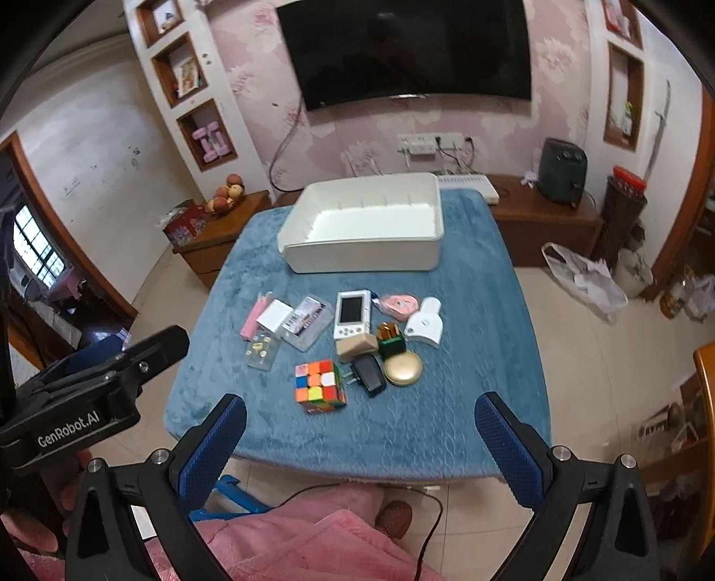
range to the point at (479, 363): 36.8 centimetres
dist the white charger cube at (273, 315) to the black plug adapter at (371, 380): 20.9 centimetres
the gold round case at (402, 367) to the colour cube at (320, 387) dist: 11.7 centimetres
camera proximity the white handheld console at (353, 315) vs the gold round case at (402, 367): the gold round case
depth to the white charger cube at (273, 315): 45.9 centimetres
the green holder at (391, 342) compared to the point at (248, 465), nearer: the green holder at (391, 342)
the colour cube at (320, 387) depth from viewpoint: 34.3 centimetres
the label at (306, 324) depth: 43.0 centimetres
